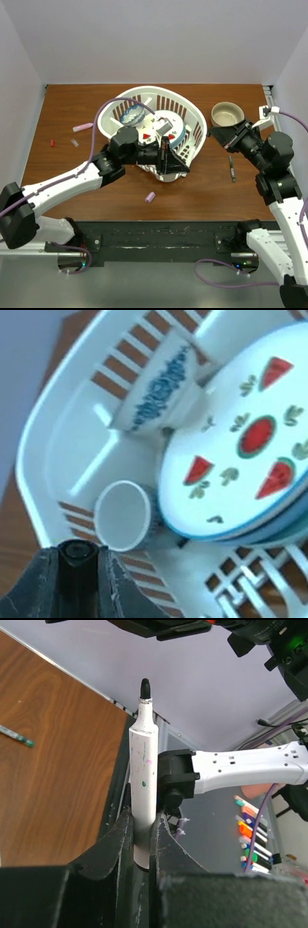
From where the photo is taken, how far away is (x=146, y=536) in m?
0.483

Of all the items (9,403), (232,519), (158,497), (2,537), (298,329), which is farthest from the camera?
(9,403)

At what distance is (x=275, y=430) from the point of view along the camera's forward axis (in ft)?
1.408

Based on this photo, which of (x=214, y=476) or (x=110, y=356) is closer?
(x=214, y=476)

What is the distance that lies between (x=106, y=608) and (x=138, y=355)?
515 mm

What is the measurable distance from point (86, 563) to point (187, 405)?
38.6cm

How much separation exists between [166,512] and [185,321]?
0.740 ft

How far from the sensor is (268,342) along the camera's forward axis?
49.1cm

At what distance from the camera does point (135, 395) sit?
0.471 metres

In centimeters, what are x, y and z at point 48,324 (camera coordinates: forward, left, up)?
(102.2, 20.9, 27.5)

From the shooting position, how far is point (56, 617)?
0.108 metres

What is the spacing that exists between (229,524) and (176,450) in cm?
13.2

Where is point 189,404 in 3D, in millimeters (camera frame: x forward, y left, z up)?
(507, -32, 56)

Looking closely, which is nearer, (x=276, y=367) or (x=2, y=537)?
(x=276, y=367)

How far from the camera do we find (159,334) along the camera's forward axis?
1.874 feet

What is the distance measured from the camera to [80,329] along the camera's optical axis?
3.128ft

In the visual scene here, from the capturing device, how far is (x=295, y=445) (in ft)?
1.314

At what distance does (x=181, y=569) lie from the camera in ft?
1.761

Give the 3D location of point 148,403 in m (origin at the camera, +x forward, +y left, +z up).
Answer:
(0.478, 0.006, 0.054)

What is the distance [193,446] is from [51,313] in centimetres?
62.8

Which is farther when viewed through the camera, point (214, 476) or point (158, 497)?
point (158, 497)

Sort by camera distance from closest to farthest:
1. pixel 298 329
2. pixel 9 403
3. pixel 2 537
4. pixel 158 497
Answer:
1. pixel 298 329
2. pixel 158 497
3. pixel 2 537
4. pixel 9 403

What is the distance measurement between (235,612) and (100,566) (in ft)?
1.236
